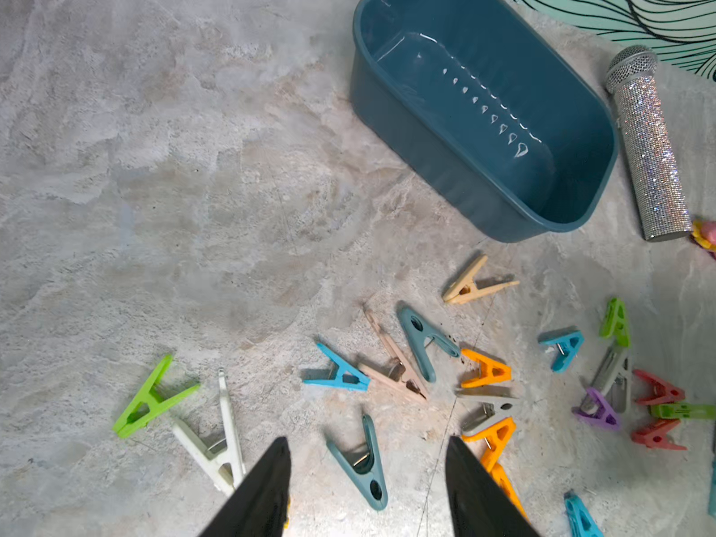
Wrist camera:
the spot at pixel [551, 429] range from camera - 25.6 cm
more distant: the spot at pixel [654, 511] or the spot at pixel [29, 95] - the spot at pixel [654, 511]
farthest of the spot at pixel [308, 74] and the spot at pixel [148, 181] - the spot at pixel [308, 74]
d(the spot at pixel [352, 512], the spot at pixel [551, 429]) - 18.2 cm
the spot at pixel [287, 53] depth (from camera) - 28.2 cm
